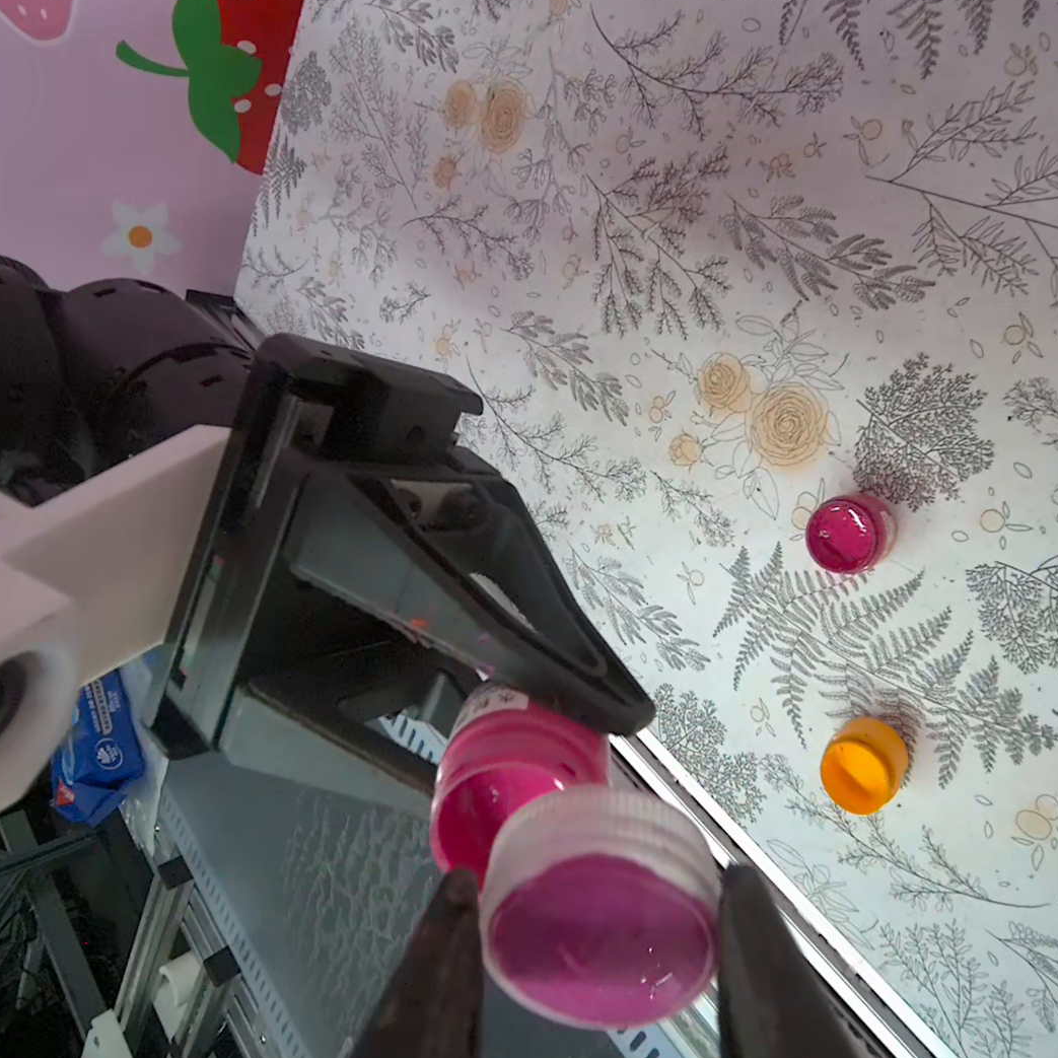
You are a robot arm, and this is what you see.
Camera-wise, the orange cap at 867,758 or the lid at 604,885, which is closer? Answer in a sentence.
The lid is closest.
Not the length, the width: how wide is the lid at 604,885 in millimeters? Answer in a sentence.
It measures about 30 mm.
